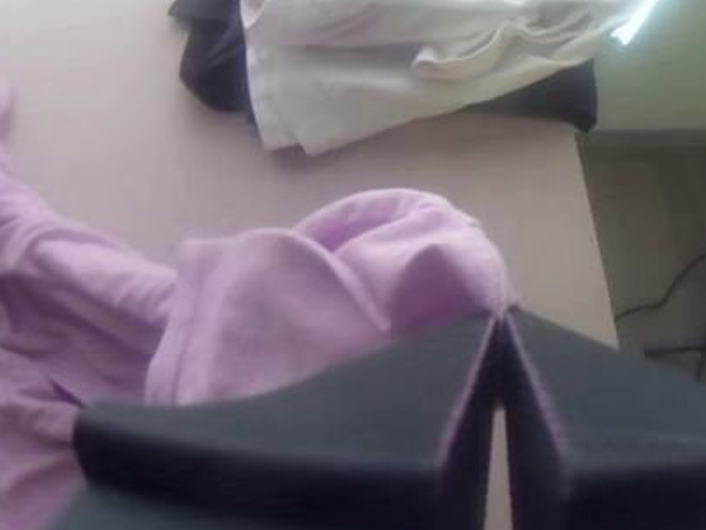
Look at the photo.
Query: Find the distance between point 240,226 and the camera.
Result: around 0.427 m
Query: Please tell me the depth of point 426,94 as seen from the camera.
Result: around 0.408 m
Query: I'd like to know which is nearer the camera: point 169,76 or point 41,479.
Result: point 41,479
Query: how about point 25,430, is it farther than 0.2 m from the camera
(yes/no)
Result: yes
Query: In this picture, how far from the camera is point 296,198?
Result: around 0.432 m
